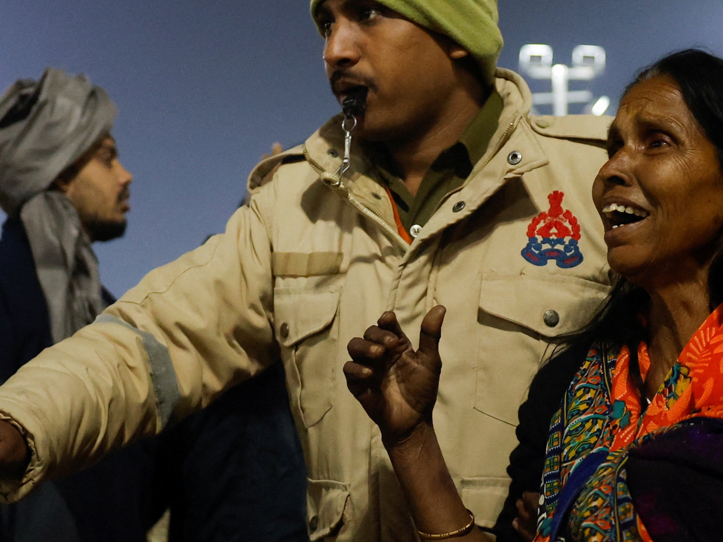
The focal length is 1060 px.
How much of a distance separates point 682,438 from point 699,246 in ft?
1.10

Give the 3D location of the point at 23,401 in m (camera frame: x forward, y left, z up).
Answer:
(1.51, 0.48, -0.19)

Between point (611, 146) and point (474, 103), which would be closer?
point (611, 146)

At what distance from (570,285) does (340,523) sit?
0.55 metres

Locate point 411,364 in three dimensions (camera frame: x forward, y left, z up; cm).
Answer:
(147, -7, -13)

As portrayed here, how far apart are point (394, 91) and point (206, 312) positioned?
0.52m

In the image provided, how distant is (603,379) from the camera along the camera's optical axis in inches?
58.4

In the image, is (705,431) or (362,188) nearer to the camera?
(705,431)

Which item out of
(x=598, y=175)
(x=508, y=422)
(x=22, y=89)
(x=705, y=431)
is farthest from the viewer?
(x=22, y=89)

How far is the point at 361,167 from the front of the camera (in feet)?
6.36

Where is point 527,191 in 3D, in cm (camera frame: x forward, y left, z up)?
(186, -29, 14)

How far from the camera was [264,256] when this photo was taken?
197 cm

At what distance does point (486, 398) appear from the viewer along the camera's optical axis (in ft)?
5.72

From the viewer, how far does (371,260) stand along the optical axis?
1.87 meters

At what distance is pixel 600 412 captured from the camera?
144 cm

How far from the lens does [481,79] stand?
6.72 feet

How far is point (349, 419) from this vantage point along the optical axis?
5.94 ft

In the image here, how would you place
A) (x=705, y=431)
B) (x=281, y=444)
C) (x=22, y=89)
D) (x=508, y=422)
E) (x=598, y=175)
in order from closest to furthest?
(x=705, y=431)
(x=598, y=175)
(x=508, y=422)
(x=281, y=444)
(x=22, y=89)

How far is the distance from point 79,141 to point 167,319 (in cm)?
141

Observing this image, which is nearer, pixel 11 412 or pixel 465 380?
pixel 11 412

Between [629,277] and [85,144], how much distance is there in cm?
205

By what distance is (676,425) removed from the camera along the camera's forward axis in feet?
4.04

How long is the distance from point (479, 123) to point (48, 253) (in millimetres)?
1370
